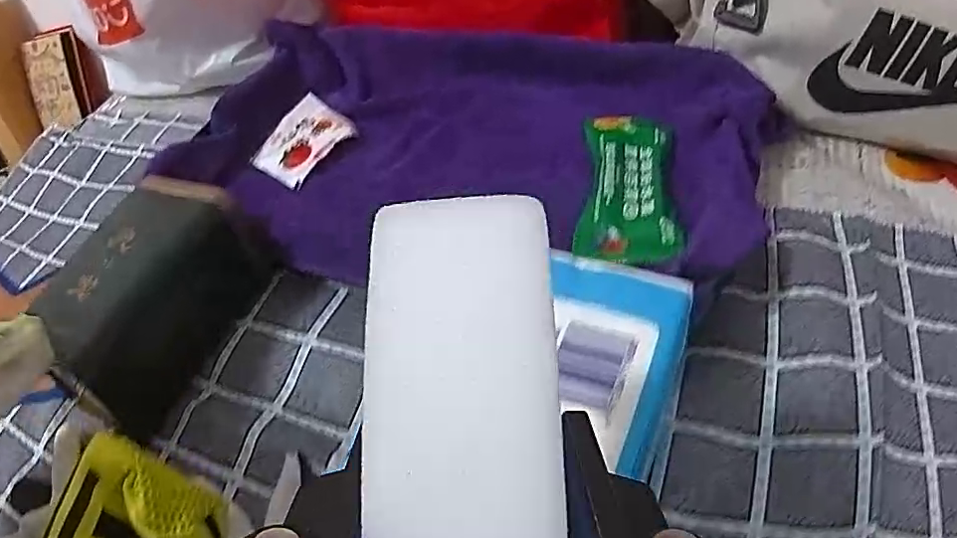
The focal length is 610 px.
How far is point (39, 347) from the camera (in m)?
0.197
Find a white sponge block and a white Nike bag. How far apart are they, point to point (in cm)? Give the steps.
White sponge block: at (466, 522), depth ≈ 8.5 cm
White Nike bag: at (902, 10), depth ≈ 26.8 cm
Gap across the image ≈ 31.3 cm
Depth gap = 26.8 − 8.5 = 18.3 cm
Total distance = √(gap across the image² + depth gap²) = √(31.3² + 18.3²) = 36.3 cm
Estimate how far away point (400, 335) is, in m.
0.098
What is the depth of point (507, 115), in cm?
38.9
